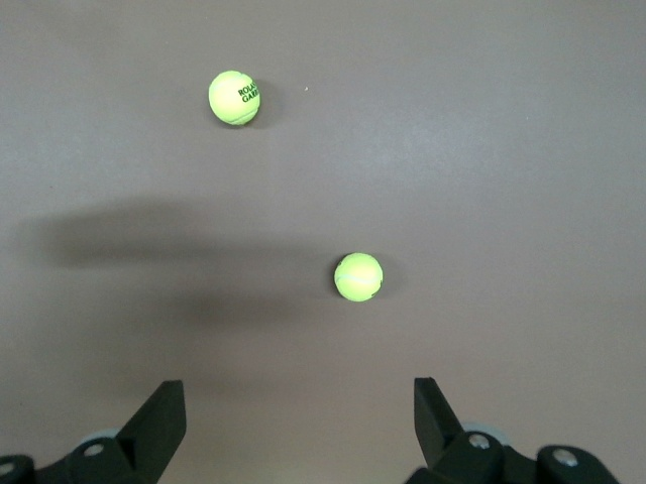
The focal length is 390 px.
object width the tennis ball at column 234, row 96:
6.5 centimetres
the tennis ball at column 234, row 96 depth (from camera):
50.1 centimetres
